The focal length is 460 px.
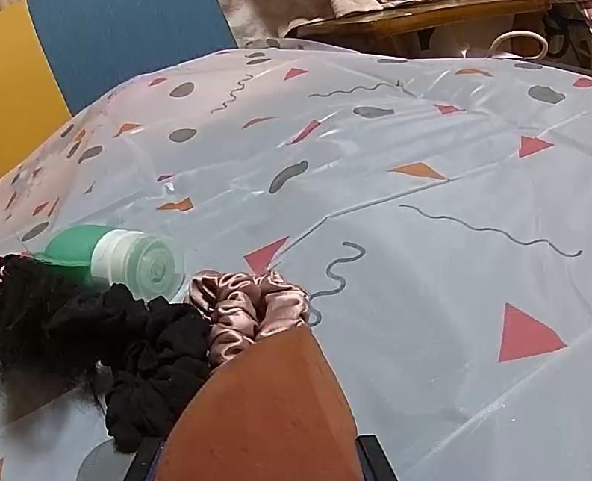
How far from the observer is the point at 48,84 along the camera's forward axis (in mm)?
819

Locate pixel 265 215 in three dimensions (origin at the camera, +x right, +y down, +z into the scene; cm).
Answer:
(-1.7, -1.4, 25.6)

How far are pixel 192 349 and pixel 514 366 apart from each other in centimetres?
10.5

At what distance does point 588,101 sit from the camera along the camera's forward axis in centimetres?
30.7

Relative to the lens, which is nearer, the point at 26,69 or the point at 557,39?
the point at 26,69

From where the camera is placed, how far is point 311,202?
250mm

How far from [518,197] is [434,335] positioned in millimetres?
106

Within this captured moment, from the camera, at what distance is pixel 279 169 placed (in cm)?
30.3

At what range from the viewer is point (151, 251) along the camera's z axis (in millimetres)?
218

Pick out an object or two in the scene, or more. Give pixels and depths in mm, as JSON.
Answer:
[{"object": "brown sponge", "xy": [254, 471], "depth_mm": 83}, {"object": "counter", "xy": [523, 225], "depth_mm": 192}]

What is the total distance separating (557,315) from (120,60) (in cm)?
93.2

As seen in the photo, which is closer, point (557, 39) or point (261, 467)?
point (261, 467)

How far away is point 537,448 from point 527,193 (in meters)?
0.147

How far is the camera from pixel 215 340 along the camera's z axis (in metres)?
0.147

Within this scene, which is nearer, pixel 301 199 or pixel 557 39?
pixel 301 199

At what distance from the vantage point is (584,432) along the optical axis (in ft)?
0.338

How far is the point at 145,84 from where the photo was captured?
22.34 inches

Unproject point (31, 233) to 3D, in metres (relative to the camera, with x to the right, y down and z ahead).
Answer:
(-0.248, -0.016, 0.385)
